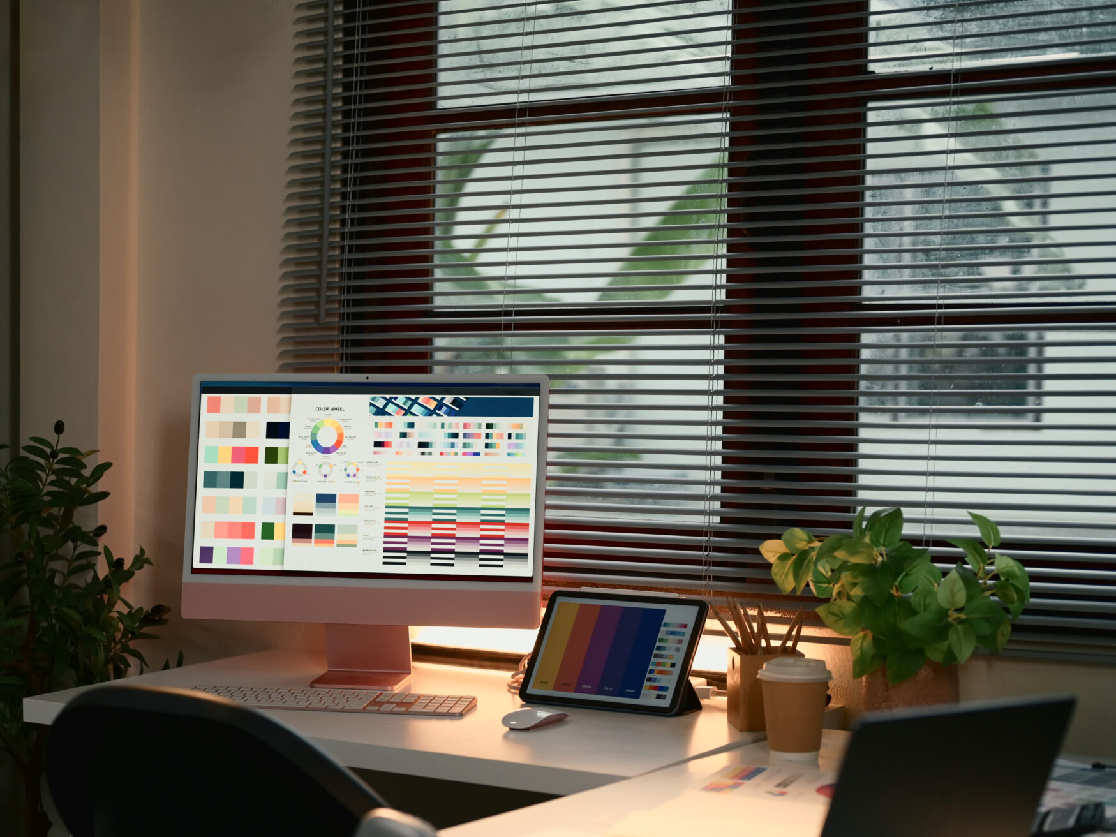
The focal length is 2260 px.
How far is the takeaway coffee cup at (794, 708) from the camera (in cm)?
272.9
